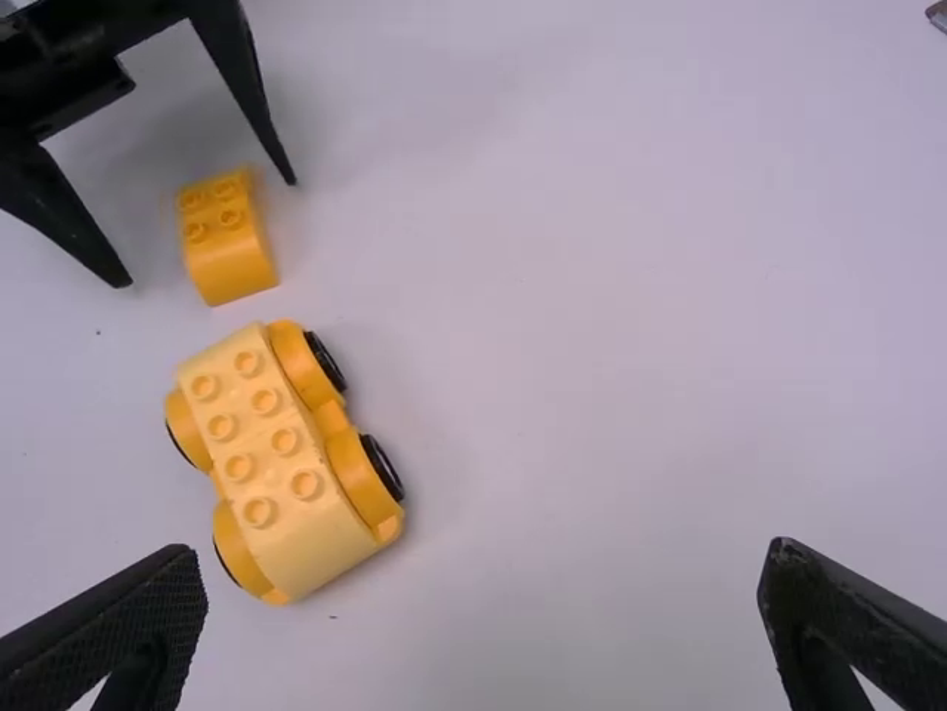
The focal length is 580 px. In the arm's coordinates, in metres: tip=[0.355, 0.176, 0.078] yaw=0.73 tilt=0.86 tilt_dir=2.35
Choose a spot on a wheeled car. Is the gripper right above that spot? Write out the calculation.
Wheeled car: pixel (274, 461)
Spot straight below the gripper: (503, 593)
Error right in the picture ≈ -0.070 m
Error up in the picture ≈ 0.039 m
Picture right, in the arm's axes = (cos(yaw), sin(yaw)) = (cos(0.73), sin(0.73)) = (0.745, 0.667)
Picture up, in the arm's axes = (-sin(yaw), cos(yaw)) = (-0.667, 0.745)
Move = error right × picture right + error up × picture up = -0.070 × (0.745, 0.667) + 0.039 × (-0.667, 0.745) = (-0.078, -0.018) m
Goal = tip + move = (0.355, 0.176) + (-0.078, -0.018) = (0.277, 0.158) m
Distance to move = √((-0.078)² + (-0.018)²) = 0.080 m
Lined up (within 0.02 m)? 0.080 ≥ 0.02, so no
